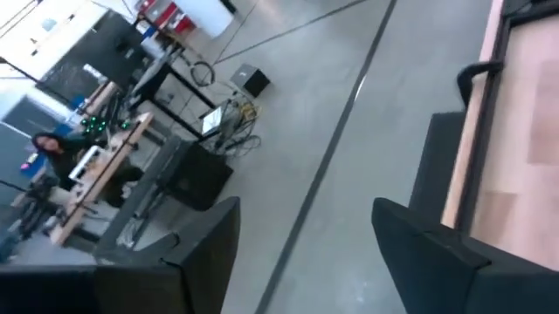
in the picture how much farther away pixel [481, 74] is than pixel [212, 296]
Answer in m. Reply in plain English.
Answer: The depth offset of pixel [481, 74] relative to pixel [212, 296] is 0.505 m.
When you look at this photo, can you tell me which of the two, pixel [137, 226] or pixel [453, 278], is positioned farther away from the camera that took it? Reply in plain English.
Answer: In this photo, of pixel [137, 226] and pixel [453, 278], the more distant one is pixel [137, 226].
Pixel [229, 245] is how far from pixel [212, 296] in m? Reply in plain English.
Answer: A string stretched from pixel [212, 296] to pixel [229, 245] would measure 0.016 m.
